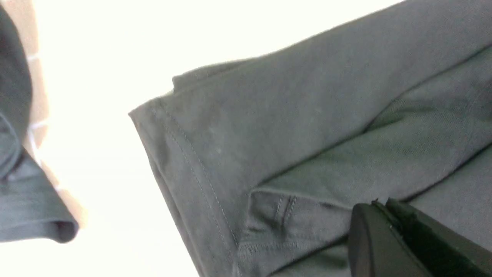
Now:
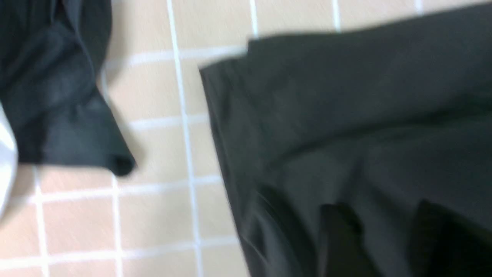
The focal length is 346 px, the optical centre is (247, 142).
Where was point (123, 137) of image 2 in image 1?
[61, 198]
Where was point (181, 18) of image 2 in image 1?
[101, 69]
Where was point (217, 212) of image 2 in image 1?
[173, 254]
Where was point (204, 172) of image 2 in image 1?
[152, 216]
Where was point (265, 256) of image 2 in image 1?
out of view
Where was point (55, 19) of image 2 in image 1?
out of view
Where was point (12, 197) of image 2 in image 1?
out of view
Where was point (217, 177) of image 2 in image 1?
[167, 219]
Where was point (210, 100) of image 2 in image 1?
[144, 144]
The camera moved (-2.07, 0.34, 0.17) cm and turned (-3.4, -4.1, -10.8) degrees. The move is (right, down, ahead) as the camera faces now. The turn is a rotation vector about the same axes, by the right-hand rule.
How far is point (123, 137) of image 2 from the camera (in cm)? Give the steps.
Same point in image 1: (61, 198)
Lens distortion: small
With the camera's turn undone = (61, 198) rotated by (3.4, 4.1, 10.8) degrees = (88, 144)
Parallax in x = 88 − 123 = -35 px
Pixels from centre = 88 − 247 = -159 px
Depth = (focal length × move right − pixels from centre × move ahead) ÷ parallax = (346 × (-2.07) − (-159) × 0.17) ÷ (-35) = (-716.22 − (-27.03)) ÷ (-35) = -689.19 ÷ (-35) = 19.7 cm
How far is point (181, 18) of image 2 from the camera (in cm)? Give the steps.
Same point in image 1: (101, 69)
Lens distortion: small
With the camera's turn undone = (101, 69) rotated by (3.4, 4.1, 10.8) degrees = (145, 26)
Parallax in x = 145 − 181 = -36 px
Pixels from centre = 145 − 247 = -102 px
Depth = (focal length × move right − pixels from centre × move ahead) ÷ parallax = (346 × (-2.07) − (-102) × 0.17) ÷ (-36) = (-716.22 − (-17.34)) ÷ (-36) = -698.88 ÷ (-36) = 19.4 cm
